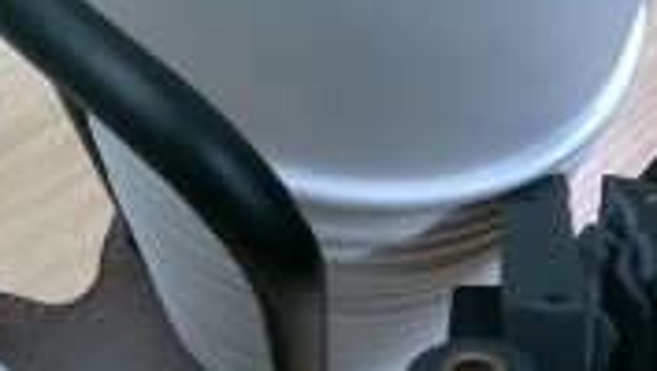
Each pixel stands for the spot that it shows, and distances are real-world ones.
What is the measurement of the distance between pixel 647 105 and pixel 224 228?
0.640 ft

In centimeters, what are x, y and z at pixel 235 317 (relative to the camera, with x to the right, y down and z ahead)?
(-1.4, 2.1, 13.5)

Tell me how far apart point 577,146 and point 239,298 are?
0.058m

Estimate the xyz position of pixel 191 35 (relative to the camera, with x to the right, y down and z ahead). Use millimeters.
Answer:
(-11, -13, 75)

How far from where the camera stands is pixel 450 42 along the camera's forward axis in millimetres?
79

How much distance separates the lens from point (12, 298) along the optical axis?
0.181 metres

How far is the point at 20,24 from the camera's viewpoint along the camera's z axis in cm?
6.8

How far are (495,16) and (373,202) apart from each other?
24mm

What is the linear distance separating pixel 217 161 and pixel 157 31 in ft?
0.068

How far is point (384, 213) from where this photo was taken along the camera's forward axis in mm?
88

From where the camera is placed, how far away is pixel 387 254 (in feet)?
0.317

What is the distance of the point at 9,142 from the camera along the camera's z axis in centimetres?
21.3

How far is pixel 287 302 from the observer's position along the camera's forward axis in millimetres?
70

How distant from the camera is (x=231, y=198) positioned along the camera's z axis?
0.205ft

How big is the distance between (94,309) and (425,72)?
4.67 inches

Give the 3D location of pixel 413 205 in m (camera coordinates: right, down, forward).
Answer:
(0.009, 0.002, 0.088)

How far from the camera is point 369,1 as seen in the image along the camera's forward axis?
0.246 feet

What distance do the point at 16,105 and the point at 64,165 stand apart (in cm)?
2.1
